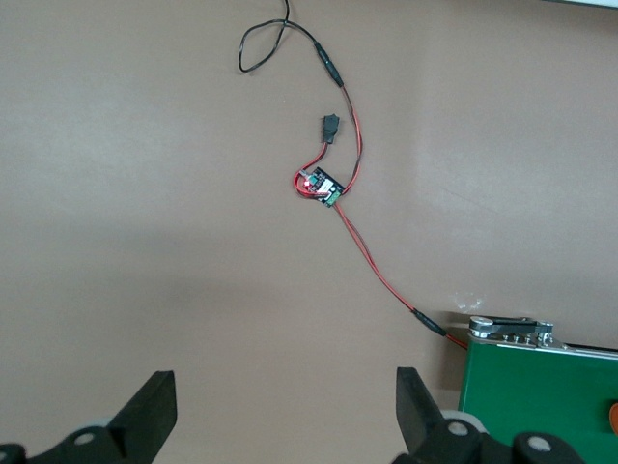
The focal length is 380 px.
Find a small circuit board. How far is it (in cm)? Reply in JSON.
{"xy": [319, 183], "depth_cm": 51.6}
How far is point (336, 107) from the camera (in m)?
0.517
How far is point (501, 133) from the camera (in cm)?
51.7
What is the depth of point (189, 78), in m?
0.515
